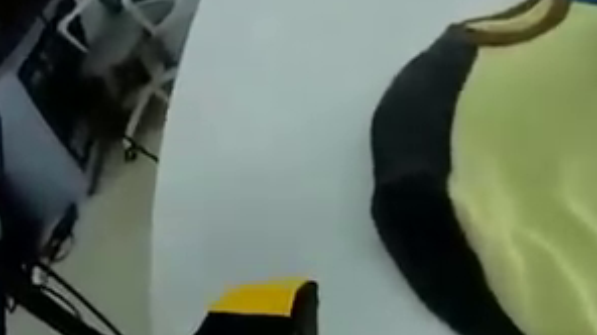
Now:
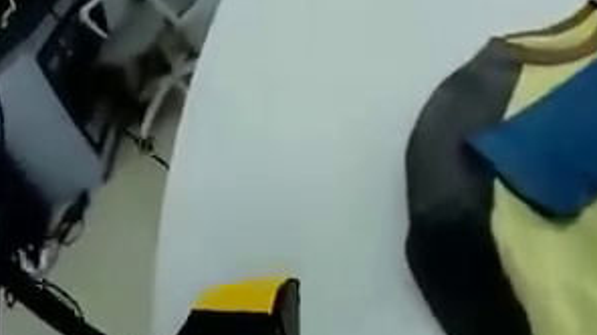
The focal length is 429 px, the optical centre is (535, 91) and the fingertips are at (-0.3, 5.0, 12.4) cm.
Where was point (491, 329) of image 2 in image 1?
[449, 281]
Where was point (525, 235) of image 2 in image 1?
[480, 197]
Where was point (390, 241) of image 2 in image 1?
[358, 214]
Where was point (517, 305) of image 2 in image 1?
[472, 257]
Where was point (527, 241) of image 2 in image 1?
[482, 201]
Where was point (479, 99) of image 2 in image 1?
[437, 81]
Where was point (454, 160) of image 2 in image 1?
[415, 136]
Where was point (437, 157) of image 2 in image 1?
[399, 135]
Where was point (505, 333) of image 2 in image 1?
[461, 283]
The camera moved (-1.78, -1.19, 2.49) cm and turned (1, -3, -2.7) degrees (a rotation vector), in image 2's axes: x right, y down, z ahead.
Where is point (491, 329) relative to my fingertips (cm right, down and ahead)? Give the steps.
Match in image 1: (449, 281)
Lens distortion: too large to triangulate
Estimated depth ≈ 19.1 cm
Right of the camera ≈ -2.2 cm
Down from the camera ≈ 12.0 cm
Offset = (right, down, depth) - fingertips = (-2.2, 12.0, 19.1) - (-0.3, 5.0, 12.4) = (-1.9, 7.0, 6.7) cm
Between the fingers? no
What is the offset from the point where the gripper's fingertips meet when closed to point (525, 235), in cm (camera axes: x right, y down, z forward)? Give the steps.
Match in image 1: (480, 197)
Lens distortion: small
Without the rotation = (480, 197) rotated by (-1, 3, 2.7) degrees = (497, 202)
Shift in y = 202 - 235 = -33 px
Pixels from centre = 202 - 91 = 111 px
Depth = (focal length × move down - pixels from centre × move ahead) / shift = (429 × (-1.19) - 111 × 2.49) / (-33) = (-510.51 - 276.39) / (-33) = -786.9 / (-33) = 23.8 cm
Right of the camera ≈ -0.6 cm
Down from the camera ≈ 8.3 cm
Offset = (right, down, depth) - fingertips = (-0.6, 8.3, 23.8) - (-0.3, 5.0, 12.4) = (-0.3, 3.3, 11.4) cm
Between the fingers? no
